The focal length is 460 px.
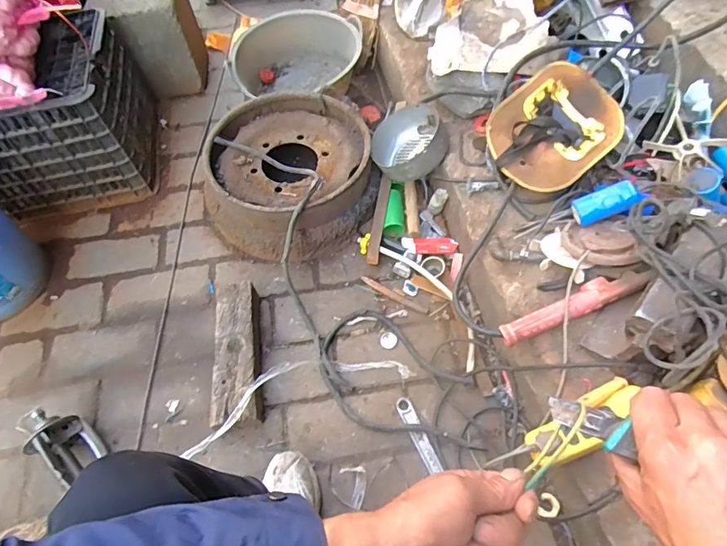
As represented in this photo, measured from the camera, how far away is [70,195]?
47.06 inches

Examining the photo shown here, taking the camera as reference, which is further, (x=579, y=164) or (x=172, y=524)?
(x=579, y=164)

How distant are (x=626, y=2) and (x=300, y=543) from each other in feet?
4.263

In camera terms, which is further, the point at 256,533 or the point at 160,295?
the point at 160,295

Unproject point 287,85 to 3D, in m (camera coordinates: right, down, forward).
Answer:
(-0.241, -0.594, 1.441)

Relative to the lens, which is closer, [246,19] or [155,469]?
[155,469]

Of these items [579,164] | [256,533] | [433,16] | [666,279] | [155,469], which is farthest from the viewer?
[433,16]

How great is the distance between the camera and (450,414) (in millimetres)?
890

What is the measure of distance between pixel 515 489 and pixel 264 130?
1083mm

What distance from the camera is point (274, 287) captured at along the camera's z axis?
1.075 m

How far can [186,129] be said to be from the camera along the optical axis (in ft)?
4.642

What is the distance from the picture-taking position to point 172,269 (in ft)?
3.632

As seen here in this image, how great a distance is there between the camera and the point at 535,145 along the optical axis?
933 mm

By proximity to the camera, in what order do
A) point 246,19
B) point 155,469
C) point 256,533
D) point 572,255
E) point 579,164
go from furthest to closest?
1. point 246,19
2. point 579,164
3. point 572,255
4. point 155,469
5. point 256,533

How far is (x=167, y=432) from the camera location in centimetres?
90.1

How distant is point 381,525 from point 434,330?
0.695 meters

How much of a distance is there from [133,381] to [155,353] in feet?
0.237

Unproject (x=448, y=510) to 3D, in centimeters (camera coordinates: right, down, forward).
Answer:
(5.7, 16.0, 30.9)

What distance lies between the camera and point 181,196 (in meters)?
1.223

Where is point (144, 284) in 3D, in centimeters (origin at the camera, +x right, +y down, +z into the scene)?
(-53.5, 2.7, 109.5)

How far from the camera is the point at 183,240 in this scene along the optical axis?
3.787 feet

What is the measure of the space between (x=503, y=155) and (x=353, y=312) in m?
0.449

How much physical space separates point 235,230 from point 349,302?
327mm
